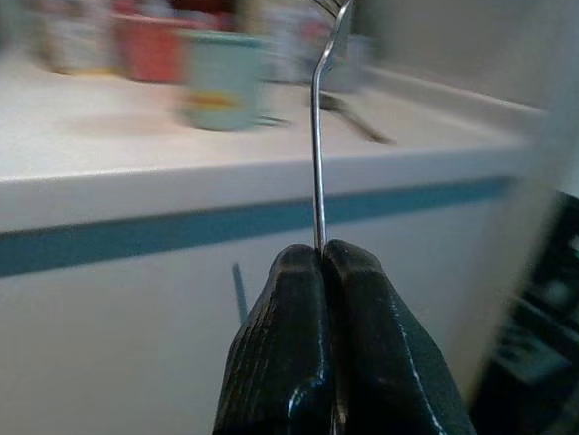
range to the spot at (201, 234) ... 0.340 m.
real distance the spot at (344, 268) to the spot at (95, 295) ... 0.302 m.
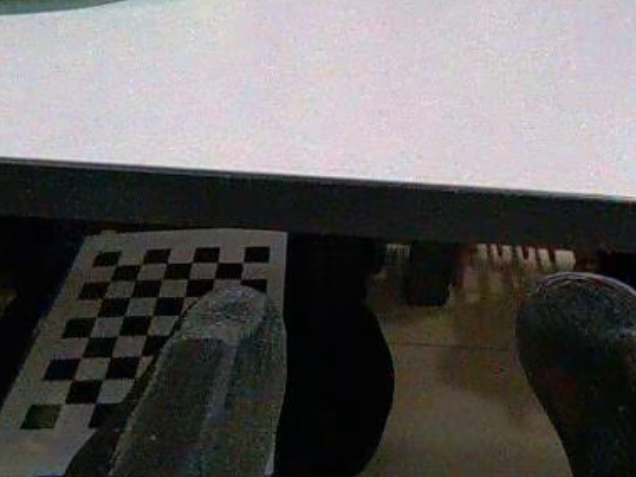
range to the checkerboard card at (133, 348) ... 0.725 m.
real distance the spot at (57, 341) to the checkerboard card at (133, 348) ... 0.085 m.
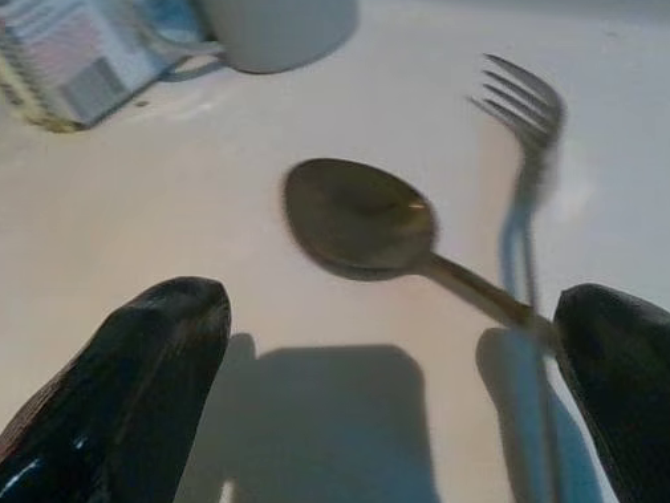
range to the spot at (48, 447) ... 0.059 m.
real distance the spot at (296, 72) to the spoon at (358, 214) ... 0.127 m.
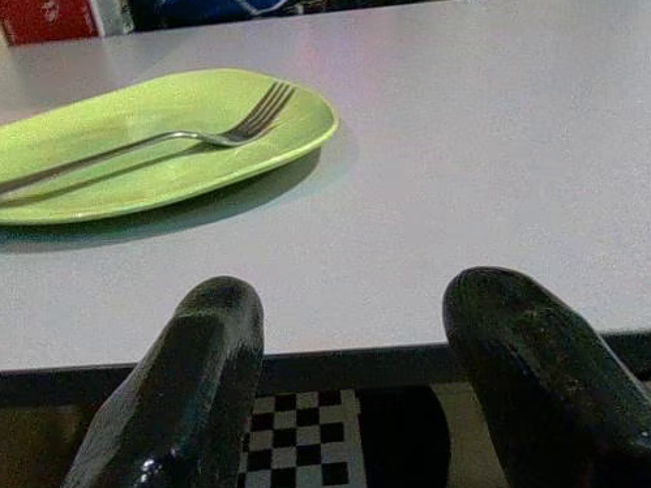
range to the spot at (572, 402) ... 0.062 m.
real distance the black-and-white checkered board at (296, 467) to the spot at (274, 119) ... 0.468 m.
